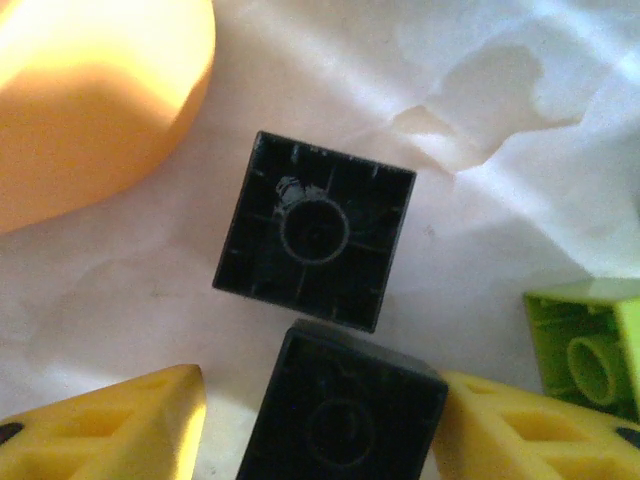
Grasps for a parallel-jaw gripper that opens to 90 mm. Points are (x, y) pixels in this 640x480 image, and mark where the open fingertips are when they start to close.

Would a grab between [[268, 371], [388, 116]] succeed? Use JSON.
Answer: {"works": true}

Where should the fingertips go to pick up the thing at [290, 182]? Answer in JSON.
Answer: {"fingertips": [[206, 206], [433, 270]]}

